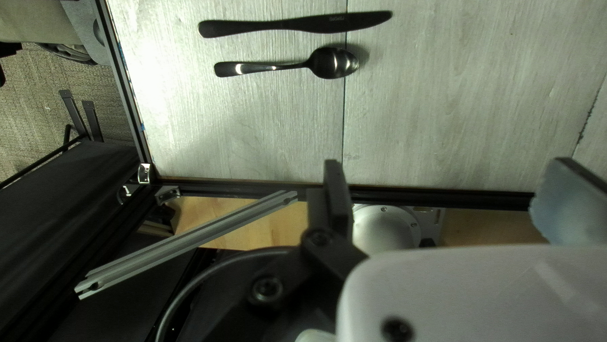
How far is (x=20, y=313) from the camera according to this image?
0.356m

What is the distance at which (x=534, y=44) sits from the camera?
398 mm

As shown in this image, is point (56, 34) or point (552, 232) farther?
point (56, 34)

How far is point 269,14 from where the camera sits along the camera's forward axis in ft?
1.387

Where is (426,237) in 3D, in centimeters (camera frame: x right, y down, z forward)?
(20.8, 11.2, 55.8)

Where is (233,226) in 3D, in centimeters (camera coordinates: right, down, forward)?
(-9.2, 8.1, 48.1)

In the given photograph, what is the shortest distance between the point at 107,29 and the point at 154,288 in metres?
0.700

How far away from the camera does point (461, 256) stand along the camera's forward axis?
3.19 inches

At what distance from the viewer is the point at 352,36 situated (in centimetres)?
42.2

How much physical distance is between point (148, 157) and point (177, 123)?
91mm

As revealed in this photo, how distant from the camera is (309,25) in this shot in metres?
0.420

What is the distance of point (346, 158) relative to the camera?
1.672 feet

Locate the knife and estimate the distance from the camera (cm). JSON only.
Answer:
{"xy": [294, 24], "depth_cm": 42.2}

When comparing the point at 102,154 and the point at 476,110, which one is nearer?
the point at 476,110

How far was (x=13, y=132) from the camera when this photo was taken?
1767mm

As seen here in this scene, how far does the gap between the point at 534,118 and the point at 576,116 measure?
48mm

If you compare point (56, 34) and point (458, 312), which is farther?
point (56, 34)

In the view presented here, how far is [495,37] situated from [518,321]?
0.424m
